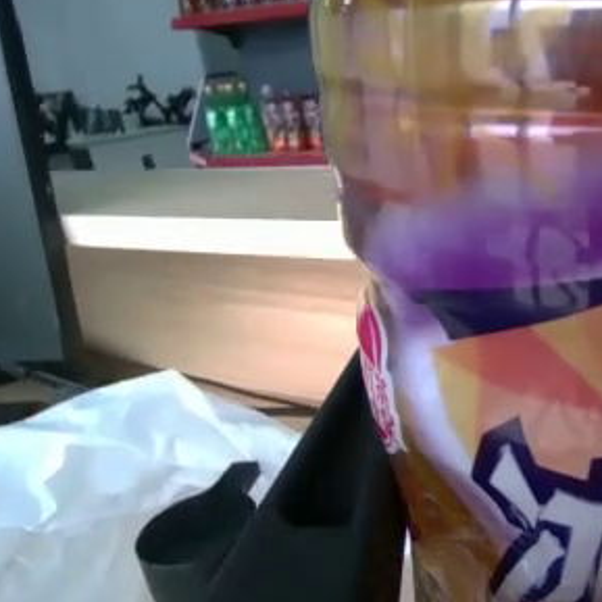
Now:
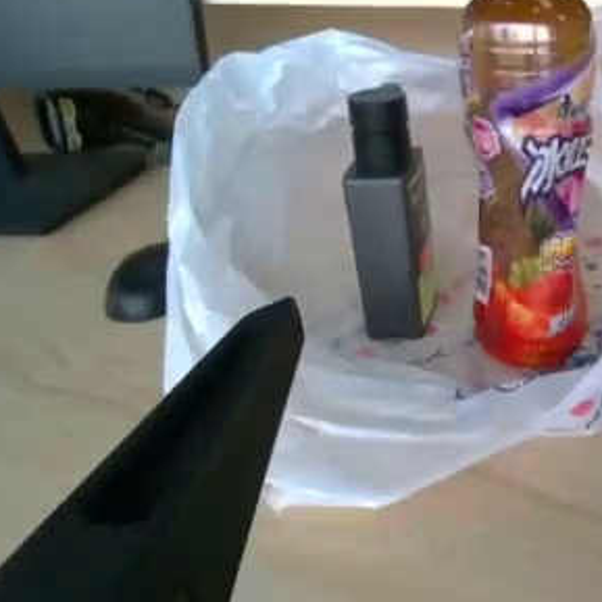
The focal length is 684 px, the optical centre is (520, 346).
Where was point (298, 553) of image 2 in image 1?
out of view
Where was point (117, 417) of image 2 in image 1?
out of view
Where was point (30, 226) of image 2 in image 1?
out of view
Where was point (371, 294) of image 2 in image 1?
out of view
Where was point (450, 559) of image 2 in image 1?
out of view
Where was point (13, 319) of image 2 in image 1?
out of view
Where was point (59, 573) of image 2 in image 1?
on the gripper
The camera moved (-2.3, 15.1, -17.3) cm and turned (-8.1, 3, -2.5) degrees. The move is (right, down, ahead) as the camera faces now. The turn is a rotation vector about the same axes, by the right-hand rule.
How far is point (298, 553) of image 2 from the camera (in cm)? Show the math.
Same point in image 1: out of view, so can't triangulate
Estimated depth ≈ 27.7 cm
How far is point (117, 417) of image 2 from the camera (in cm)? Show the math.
Same point in image 1: out of view, so can't triangulate
Estimated depth ≈ 35.5 cm
